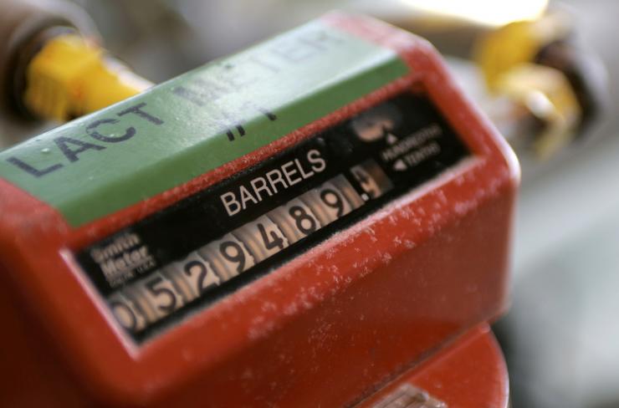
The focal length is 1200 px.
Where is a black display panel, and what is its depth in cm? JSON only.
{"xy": [267, 213], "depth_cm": 39.7}
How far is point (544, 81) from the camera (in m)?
0.578
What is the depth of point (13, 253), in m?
0.360
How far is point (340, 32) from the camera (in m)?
0.457
